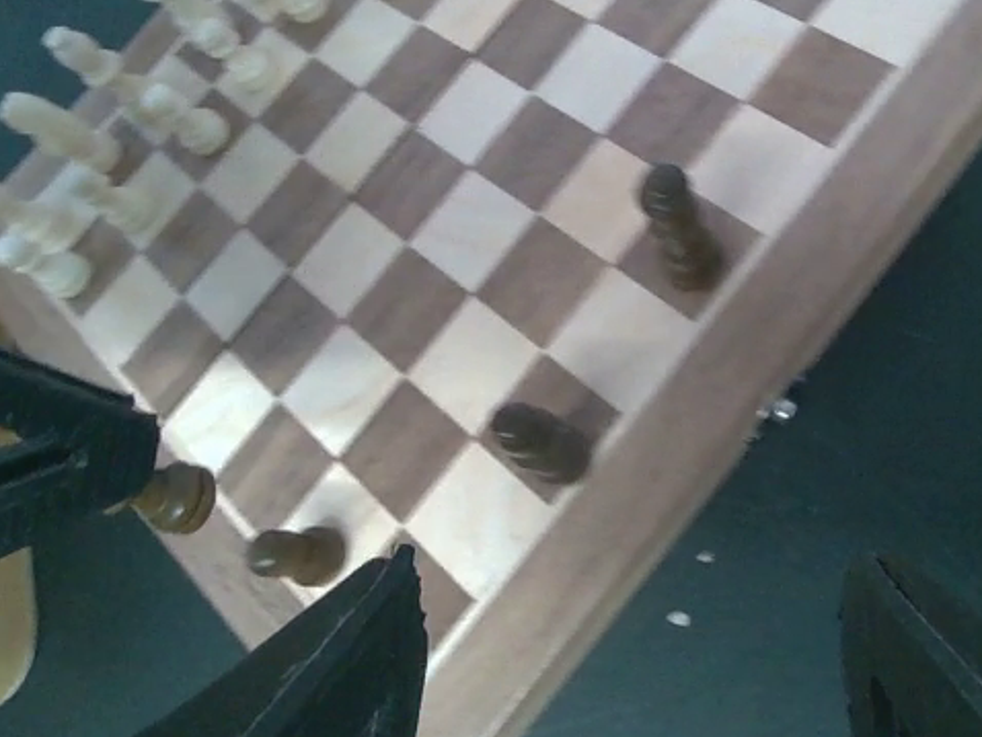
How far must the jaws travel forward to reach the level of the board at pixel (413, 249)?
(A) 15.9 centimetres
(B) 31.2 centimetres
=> A
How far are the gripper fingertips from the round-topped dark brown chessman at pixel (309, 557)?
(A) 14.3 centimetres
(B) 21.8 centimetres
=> A
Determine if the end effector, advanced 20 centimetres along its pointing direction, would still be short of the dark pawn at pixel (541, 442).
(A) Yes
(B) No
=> B
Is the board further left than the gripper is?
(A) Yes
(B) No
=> A
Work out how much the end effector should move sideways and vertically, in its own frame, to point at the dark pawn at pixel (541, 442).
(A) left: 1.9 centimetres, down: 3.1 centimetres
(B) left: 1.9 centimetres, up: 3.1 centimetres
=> A
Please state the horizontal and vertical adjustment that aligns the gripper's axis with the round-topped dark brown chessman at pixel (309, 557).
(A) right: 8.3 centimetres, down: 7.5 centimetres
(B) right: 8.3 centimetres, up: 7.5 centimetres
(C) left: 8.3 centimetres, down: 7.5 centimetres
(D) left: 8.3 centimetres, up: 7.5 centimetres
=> C
